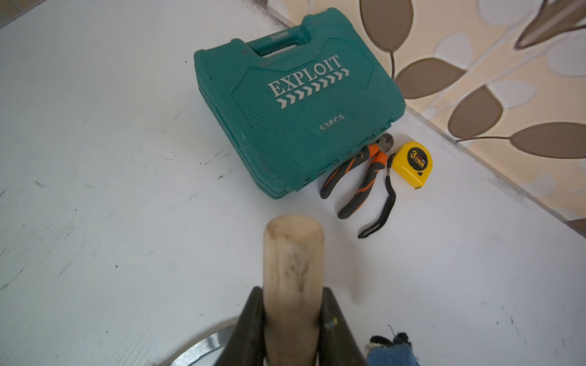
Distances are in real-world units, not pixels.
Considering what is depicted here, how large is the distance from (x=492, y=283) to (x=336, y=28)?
43.1 cm

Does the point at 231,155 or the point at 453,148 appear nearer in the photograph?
the point at 231,155

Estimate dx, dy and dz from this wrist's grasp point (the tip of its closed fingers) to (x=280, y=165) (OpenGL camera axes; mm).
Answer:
(-13, 68, -130)

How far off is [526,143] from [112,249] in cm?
60.8

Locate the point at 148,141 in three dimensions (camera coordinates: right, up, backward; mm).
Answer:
(-178, 48, -254)

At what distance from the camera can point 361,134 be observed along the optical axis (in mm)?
260

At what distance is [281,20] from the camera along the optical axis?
36.8 cm

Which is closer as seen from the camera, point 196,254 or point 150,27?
point 196,254

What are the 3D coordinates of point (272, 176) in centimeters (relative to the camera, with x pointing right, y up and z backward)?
(-2.1, 0.6, -22.0)

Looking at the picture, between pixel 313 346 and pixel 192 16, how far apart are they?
418 millimetres

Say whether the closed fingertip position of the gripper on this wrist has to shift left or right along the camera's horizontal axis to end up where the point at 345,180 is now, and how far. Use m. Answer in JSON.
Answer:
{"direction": "right", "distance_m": 0.079}

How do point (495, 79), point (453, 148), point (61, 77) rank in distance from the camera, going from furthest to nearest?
point (453, 148), point (495, 79), point (61, 77)

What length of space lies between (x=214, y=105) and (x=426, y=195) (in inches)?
13.19

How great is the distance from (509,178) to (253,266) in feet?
1.605

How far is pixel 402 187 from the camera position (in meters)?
0.319

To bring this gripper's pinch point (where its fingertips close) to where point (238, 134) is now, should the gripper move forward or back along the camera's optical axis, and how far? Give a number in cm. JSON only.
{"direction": "forward", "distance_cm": 13.1}

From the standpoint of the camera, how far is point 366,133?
0.262m

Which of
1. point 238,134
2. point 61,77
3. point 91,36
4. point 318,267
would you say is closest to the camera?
point 318,267

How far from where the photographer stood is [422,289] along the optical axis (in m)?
0.284

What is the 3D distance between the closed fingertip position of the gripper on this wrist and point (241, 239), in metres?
0.165

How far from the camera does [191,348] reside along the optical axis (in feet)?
0.687

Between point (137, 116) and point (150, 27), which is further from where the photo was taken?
point (150, 27)

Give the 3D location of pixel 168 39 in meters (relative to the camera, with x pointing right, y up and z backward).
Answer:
(-0.181, 0.196, -0.298)

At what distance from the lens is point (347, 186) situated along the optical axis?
0.975ft

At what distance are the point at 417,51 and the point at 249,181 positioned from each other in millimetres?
318

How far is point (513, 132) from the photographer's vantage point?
33.8 cm

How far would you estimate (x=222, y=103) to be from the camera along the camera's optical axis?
0.230 m
